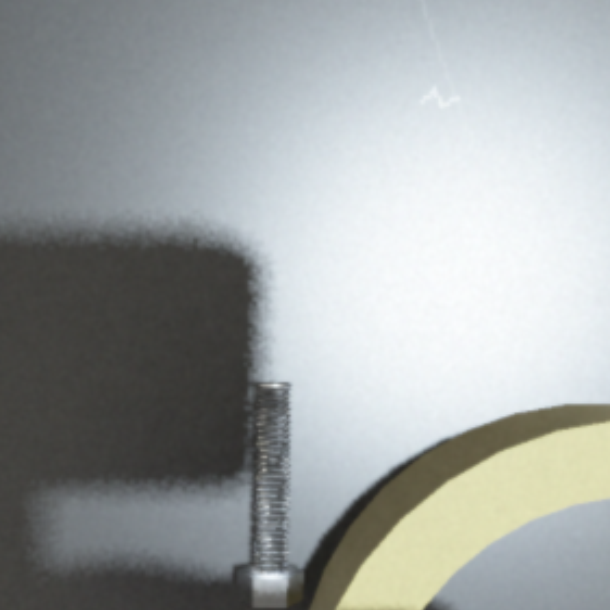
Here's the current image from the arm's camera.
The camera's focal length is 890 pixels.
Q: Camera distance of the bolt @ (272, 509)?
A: 139 mm.
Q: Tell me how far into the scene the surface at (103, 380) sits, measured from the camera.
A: 146 mm.
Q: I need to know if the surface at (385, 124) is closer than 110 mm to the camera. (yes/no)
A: No.
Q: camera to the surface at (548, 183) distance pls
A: 148 mm.
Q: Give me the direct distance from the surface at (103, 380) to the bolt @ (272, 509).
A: 35 mm.
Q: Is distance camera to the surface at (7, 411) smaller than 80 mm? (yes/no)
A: No.
